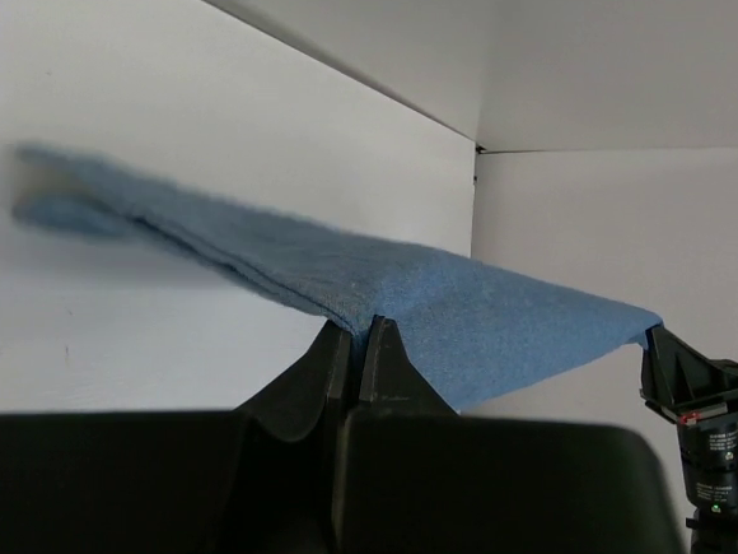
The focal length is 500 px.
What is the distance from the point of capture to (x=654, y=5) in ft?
1.319

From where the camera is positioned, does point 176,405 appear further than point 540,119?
No

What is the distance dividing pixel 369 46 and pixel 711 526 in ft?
2.019

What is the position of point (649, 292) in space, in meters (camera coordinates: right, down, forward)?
(0.493, 0.027, 0.862)

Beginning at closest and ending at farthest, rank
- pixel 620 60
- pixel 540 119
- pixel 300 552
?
pixel 300 552, pixel 620 60, pixel 540 119

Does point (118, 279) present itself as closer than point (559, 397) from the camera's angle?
Yes

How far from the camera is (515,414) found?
99.5 centimetres

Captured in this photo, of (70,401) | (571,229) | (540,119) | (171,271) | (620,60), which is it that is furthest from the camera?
(571,229)

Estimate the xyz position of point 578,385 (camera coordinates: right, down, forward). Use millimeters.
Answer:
(393, 203, 929)

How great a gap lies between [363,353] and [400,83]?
60.7cm

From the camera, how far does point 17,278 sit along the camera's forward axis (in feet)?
1.159

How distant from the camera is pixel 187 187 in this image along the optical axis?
458 mm

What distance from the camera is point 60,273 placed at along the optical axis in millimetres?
376

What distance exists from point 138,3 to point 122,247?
20.2 centimetres

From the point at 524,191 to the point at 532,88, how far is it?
37.9 centimetres

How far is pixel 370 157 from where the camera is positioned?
2.257ft

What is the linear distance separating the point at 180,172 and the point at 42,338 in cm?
17.5

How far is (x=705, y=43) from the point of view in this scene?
1.507 feet

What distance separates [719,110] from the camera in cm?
63.8

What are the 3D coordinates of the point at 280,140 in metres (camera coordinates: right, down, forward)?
(-0.097, -0.149, 0.548)

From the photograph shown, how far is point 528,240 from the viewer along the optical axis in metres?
0.985

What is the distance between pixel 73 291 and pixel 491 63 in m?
0.477
